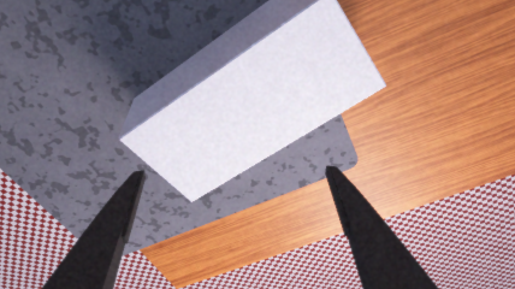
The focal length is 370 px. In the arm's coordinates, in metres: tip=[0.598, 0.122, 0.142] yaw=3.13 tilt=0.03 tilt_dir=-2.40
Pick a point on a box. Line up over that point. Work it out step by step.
Box: pixel (252, 90)
Where the gripper would land: (231, 93)
Offset right in the picture ≈ 0.011 m
Offset up in the picture ≈ 0.001 m
Picture right, in the arm's axes = (cos(yaw), sin(yaw)) = (cos(3.13), sin(3.13)) = (-1.000, 0.012)
Picture up, in the arm's axes = (-sin(yaw), cos(yaw)) = (-0.012, -1.000)
Move = offset right × picture right + offset up × picture up = 0.011 × (-1.000, 0.012) + 0.001 × (-0.012, -1.000) = (-0.011, -0.001) m
Goal = tip + move = (0.598, 0.122) + (-0.011, -0.001) = (0.587, 0.121) m
Length of the move = √((-0.011)² + (-0.001)²) = 0.011 m
Lined up before moving (within 0.02 m)? 0.011 < 0.02, so yes
